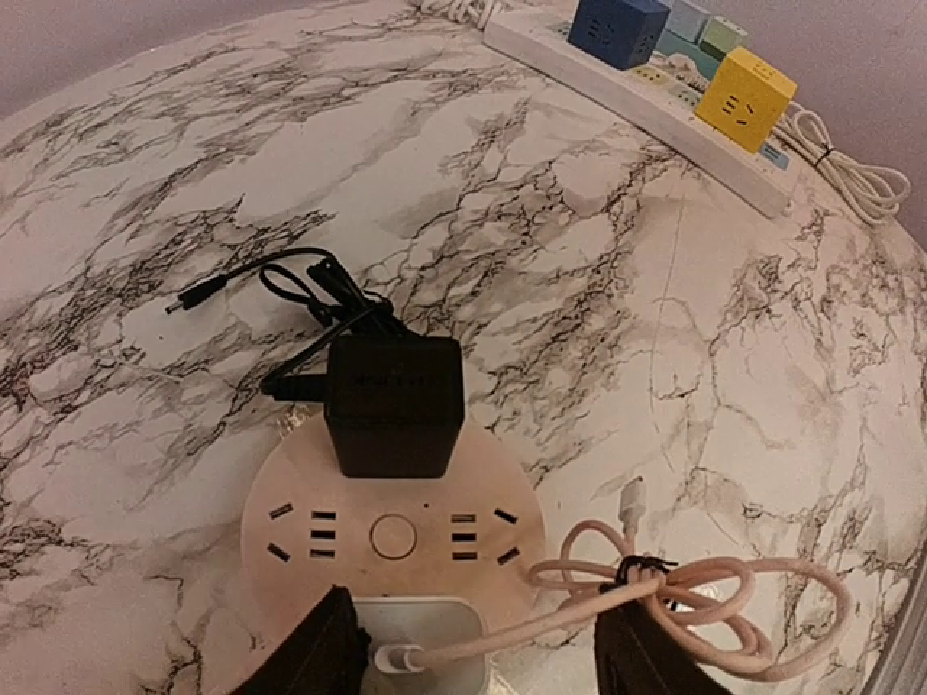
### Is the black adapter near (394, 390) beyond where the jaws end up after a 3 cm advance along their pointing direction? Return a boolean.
true

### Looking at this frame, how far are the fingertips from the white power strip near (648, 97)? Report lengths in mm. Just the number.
377

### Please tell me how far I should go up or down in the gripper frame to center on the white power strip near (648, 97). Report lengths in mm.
135 up

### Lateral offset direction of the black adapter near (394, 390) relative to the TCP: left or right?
left

